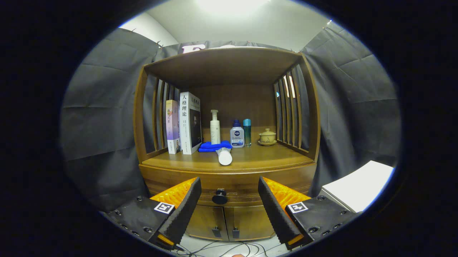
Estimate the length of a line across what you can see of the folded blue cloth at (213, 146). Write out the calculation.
True span ≈ 13.4 cm
Opposite edges: (198, 147), (231, 145)
Apparent span = √((231 - 198)² + (147 - 145)²) = 33 px
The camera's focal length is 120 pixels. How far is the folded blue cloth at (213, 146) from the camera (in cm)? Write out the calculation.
Depth = focal length × true span / apparent span = 120 × 13.4 / 33 = 48.7 cm
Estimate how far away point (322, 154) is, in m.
0.790
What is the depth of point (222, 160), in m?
0.299
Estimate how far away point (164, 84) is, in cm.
42.4
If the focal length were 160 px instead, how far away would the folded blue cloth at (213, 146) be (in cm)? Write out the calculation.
Depth = focal length × true span / apparent span = 160 × 13.4 / 33 = 65.0 cm
